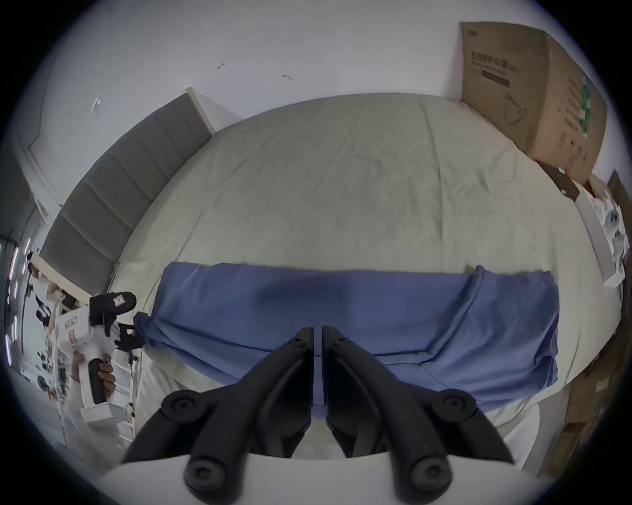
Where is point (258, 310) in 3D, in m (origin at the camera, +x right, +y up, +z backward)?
(-0.071, -0.071, -0.217)

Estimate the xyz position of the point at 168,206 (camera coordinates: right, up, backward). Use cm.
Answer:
(-50.8, 15.9, -50.1)

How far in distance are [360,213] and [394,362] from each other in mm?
209

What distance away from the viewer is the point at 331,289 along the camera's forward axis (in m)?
0.215

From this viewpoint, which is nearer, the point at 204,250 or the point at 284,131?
the point at 204,250

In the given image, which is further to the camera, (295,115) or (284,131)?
(295,115)

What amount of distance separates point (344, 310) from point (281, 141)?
1.706ft

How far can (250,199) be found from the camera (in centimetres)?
36.5

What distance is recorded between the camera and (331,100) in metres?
0.685

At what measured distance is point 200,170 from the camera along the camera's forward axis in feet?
1.872

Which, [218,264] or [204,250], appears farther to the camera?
[204,250]

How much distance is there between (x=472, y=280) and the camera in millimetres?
171

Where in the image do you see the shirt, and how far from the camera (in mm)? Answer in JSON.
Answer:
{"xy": [342, 300], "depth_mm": 204}

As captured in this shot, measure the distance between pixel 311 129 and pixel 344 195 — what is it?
349mm

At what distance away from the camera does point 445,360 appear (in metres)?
0.134

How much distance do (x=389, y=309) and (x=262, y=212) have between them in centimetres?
26.6

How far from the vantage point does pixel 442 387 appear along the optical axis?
122mm

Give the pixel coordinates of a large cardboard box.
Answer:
(530, 96)

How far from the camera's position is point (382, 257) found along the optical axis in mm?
231
